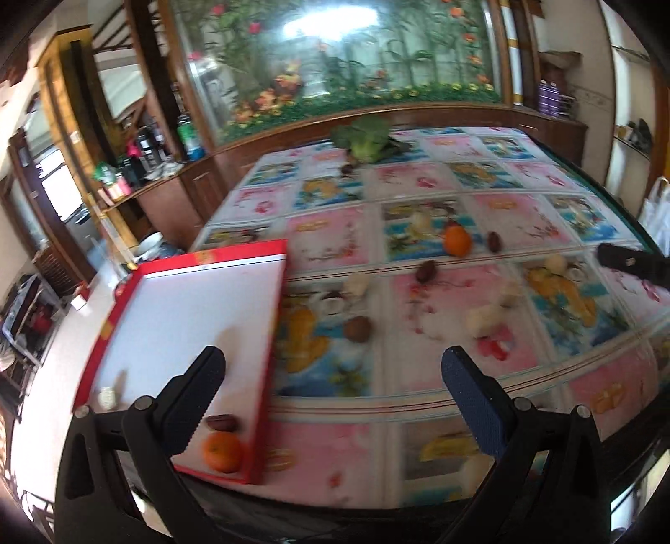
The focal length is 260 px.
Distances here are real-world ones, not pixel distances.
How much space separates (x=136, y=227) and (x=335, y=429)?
7.262 ft

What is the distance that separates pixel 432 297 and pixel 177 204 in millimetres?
1586

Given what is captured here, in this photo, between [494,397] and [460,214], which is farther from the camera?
[460,214]

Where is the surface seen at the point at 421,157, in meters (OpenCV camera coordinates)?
(0.189, -0.251, 0.480)

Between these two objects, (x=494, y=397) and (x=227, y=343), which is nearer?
(x=494, y=397)

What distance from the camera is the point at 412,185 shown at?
39.6 cm

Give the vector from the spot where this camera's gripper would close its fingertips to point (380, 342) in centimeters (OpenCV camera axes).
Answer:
(4.1, 2.1, 8.2)

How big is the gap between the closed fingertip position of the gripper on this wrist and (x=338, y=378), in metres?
0.082

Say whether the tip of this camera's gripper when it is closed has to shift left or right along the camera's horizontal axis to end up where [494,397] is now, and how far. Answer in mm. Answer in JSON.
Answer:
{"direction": "right", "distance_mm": 55}

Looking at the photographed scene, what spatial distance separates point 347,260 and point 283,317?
0.327 feet

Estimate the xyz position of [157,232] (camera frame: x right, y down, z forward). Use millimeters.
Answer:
(-1306, -331, 1594)

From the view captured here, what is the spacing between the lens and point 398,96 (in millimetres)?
1105

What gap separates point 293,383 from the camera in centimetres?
20.1

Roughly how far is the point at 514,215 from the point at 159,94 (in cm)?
179.1

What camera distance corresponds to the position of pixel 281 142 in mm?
1251

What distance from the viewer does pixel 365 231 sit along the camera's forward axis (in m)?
0.331

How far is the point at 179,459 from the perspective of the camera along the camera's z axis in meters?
0.149

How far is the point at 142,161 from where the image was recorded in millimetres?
1256

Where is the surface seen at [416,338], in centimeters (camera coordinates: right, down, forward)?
(7.2, 5.3, 20.6)

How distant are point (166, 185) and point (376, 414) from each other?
1.604 meters

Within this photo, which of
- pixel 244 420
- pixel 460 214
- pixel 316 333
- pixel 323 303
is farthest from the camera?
pixel 460 214

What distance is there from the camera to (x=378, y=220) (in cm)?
34.1

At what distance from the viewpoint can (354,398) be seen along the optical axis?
181 mm

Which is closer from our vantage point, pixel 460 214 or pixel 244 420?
pixel 244 420

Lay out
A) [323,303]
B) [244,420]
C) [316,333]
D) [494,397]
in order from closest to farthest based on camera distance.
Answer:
[494,397], [244,420], [316,333], [323,303]

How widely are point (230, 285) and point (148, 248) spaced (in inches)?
68.76

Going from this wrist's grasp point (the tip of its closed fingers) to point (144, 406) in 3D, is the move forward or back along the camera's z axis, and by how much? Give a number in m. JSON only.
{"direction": "back", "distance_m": 0.072}
